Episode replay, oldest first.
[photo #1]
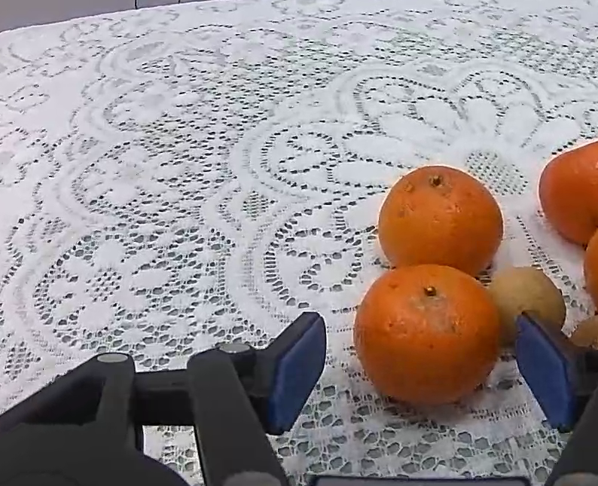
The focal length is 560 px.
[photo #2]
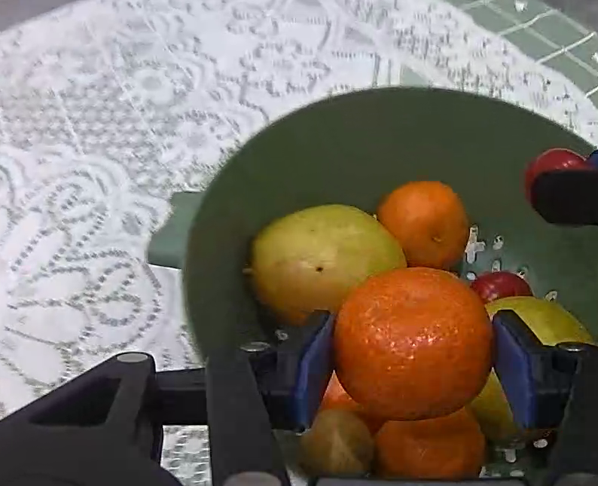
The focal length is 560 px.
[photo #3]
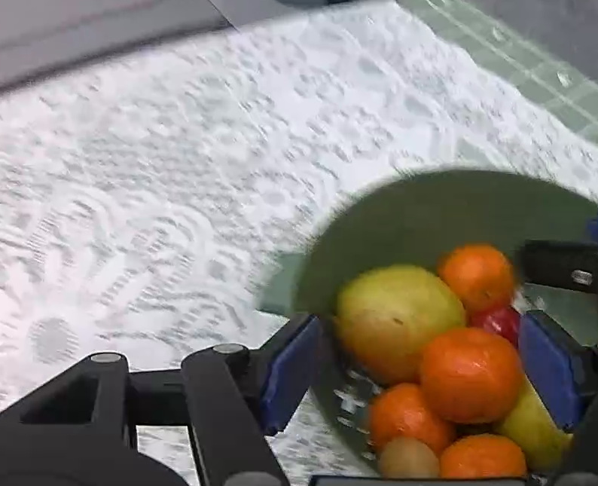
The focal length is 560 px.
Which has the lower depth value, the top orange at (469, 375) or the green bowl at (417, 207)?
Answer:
The top orange.
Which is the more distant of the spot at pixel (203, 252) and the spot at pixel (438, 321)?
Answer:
The spot at pixel (203, 252).
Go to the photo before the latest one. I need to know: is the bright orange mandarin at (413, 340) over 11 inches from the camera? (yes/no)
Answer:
No.
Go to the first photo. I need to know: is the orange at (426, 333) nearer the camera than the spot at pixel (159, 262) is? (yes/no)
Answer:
Yes.
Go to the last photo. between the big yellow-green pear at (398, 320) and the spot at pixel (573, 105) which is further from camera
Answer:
The spot at pixel (573, 105).
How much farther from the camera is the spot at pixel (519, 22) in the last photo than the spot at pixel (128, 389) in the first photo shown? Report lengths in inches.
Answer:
55.8 inches.
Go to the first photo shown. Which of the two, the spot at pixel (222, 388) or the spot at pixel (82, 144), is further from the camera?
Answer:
The spot at pixel (82, 144).
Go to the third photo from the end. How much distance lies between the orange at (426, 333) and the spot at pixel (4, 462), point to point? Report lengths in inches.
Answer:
4.4 inches.
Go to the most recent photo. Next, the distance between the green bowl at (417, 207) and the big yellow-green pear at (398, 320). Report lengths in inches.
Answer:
2.8 inches.
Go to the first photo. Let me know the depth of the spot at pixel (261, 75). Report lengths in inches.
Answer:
13.6 inches.
